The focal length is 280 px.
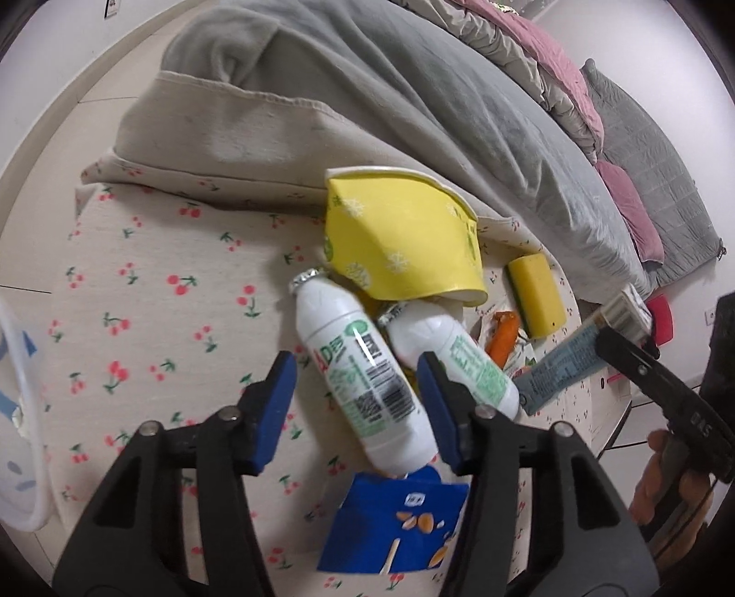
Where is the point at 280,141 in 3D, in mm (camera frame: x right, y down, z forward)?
(-37, -73, 123)

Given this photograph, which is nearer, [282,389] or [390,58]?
[282,389]

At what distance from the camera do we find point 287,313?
6.20 inches

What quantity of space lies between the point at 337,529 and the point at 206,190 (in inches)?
7.88

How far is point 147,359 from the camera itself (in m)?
0.113

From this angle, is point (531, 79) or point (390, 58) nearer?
point (390, 58)

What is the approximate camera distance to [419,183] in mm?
146

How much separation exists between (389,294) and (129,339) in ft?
0.453

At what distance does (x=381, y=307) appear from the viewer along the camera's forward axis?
0.146 metres

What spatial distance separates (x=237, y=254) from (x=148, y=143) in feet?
0.285

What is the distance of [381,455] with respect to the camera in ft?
0.371

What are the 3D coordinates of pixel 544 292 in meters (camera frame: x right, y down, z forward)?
(0.192, 0.004, 0.242)

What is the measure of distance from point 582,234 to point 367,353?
39.3 centimetres

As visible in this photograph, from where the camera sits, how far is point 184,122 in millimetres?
103

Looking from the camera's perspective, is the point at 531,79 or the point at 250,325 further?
the point at 531,79

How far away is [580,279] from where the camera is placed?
1.584 feet

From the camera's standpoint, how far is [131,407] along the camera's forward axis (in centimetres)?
10.0
